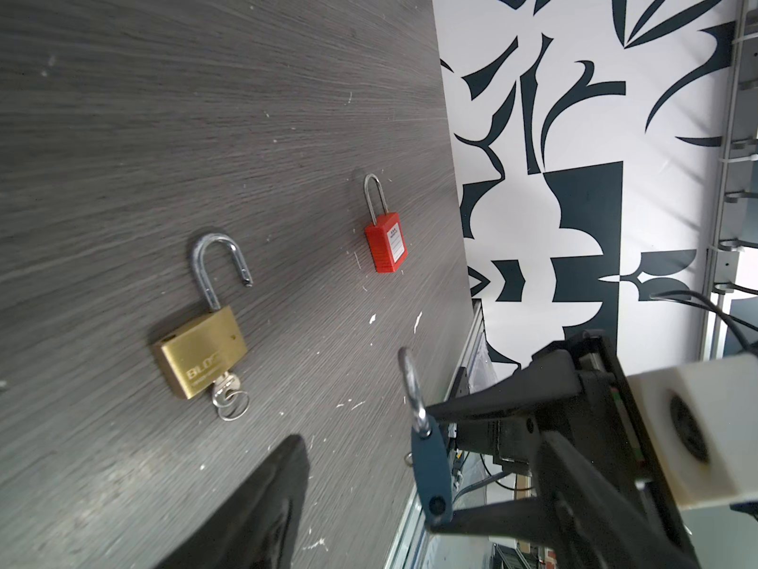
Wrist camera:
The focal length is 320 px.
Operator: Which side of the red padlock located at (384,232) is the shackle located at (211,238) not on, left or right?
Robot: right
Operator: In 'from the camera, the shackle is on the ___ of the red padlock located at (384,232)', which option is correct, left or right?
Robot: left
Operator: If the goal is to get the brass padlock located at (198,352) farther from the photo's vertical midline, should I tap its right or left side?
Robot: right
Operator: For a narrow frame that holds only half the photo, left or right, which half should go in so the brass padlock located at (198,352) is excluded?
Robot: right
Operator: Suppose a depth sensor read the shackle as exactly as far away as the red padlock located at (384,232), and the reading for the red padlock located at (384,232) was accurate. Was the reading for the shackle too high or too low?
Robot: too high
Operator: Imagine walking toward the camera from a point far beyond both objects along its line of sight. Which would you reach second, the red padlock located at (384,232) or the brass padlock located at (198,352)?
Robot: the brass padlock
